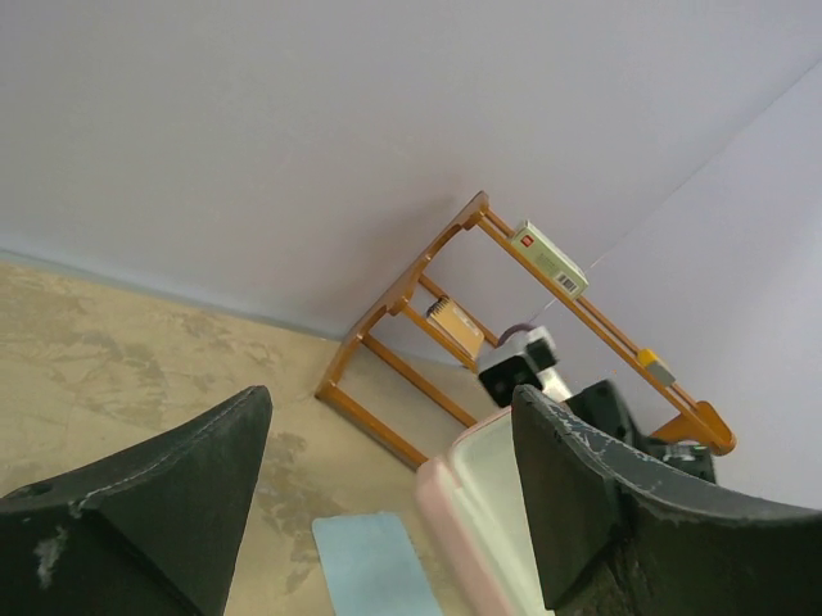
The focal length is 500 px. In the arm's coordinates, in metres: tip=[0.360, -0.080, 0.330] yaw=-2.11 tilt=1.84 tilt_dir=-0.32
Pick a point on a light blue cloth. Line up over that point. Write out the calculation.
Light blue cloth: pixel (375, 576)
Where the gripper would land: below the picture
Error right in the picture ≈ 0.216 m
Error up in the picture ≈ 0.204 m
Picture right, in the arm's axes = (cos(yaw), sin(yaw)) = (cos(-2.11), sin(-2.11)) = (-0.513, -0.858)
Picture up, in the arm's axes = (-sin(yaw), cos(yaw)) = (0.858, -0.513)
Move = error right * picture right + error up * picture up = 0.216 * (-0.513, -0.858) + 0.204 * (0.858, -0.513) = (0.064, -0.290) m
Goal = tip + move = (0.360, -0.080) + (0.064, -0.290) = (0.424, -0.370) m
Distance to move = sqrt(0.064^2 + (-0.290)^2) = 0.297 m
Already lined up (within 0.02 m)? 0.297 >= 0.02, so no
